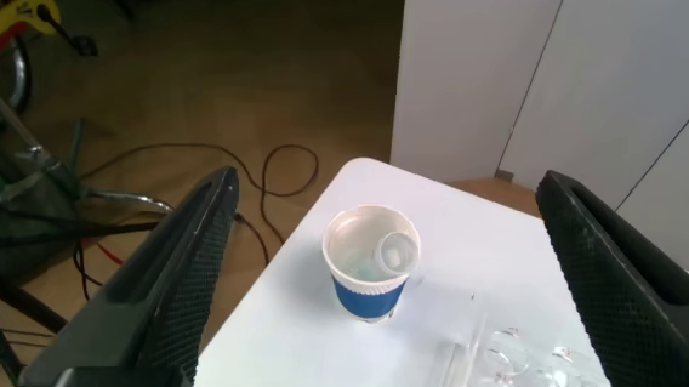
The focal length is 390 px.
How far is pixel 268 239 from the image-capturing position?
4.543 feet

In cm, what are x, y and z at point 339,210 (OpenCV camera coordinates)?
(-0.6, 1.9, 44.8)

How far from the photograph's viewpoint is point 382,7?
2.462 m

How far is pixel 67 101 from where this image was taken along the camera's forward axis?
1.938 metres

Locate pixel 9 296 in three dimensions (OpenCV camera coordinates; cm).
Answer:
(-66.6, 20.5, 78.2)

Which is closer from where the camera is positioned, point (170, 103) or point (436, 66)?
point (436, 66)

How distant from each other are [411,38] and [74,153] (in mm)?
1208

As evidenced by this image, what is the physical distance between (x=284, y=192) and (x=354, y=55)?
1002 mm

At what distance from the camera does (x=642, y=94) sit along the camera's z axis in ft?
3.274

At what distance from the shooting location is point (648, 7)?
2.870ft

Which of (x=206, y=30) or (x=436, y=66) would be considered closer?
(x=436, y=66)

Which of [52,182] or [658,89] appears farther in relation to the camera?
[52,182]

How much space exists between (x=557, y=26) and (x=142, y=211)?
143.9 centimetres

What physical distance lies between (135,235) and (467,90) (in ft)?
3.876

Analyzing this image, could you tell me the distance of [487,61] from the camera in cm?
107.2

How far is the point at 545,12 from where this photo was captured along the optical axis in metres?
0.981

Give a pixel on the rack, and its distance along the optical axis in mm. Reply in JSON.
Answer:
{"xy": [517, 366], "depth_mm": 303}

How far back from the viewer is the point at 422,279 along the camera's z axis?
0.387 metres

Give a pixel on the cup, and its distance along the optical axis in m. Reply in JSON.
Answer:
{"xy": [373, 266], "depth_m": 0.319}
